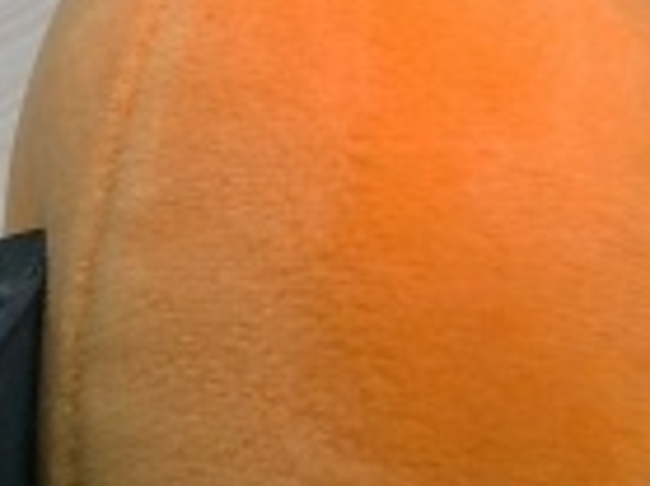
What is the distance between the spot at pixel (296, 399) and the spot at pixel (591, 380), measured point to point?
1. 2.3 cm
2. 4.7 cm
1. 2.3 cm
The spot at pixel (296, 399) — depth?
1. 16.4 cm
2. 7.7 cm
2. 7.7 cm
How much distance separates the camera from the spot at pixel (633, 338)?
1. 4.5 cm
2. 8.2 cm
2. 8.2 cm
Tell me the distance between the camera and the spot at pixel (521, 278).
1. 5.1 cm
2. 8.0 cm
2. 8.0 cm
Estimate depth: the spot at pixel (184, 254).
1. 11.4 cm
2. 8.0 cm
2. 8.0 cm
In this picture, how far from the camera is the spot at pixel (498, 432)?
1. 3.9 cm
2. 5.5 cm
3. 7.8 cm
3. 7.8 cm
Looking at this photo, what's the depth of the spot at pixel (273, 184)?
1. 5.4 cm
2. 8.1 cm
2. 8.1 cm
